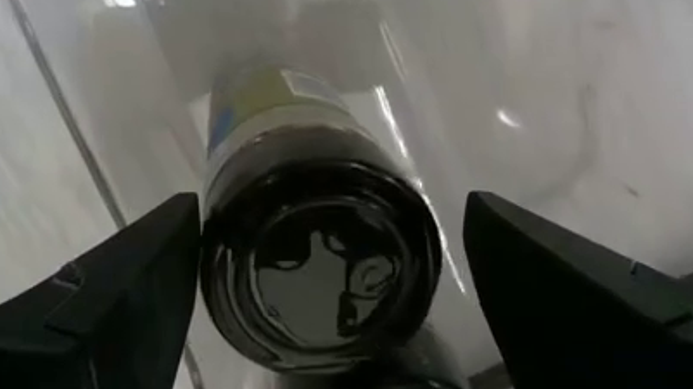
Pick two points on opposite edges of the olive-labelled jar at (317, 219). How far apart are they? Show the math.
True span: about 4.2 cm
Edge pixels: (205, 214), (434, 226)
Span in pixels = sqrt((434 - 205)^2 + (226 - 214)^2) = 229 px
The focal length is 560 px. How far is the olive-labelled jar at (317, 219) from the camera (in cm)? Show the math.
Distance from the camera = focal length * true span / span in pixels = 560 * 4.2 / 229 = 10.3 cm
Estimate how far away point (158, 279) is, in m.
0.079
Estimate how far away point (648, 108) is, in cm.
22.2
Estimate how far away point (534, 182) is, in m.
0.226
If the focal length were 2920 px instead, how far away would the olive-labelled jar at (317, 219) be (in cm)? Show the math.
Distance from the camera = focal length * true span / span in pixels = 2920 * 4.2 / 229 = 53.6 cm
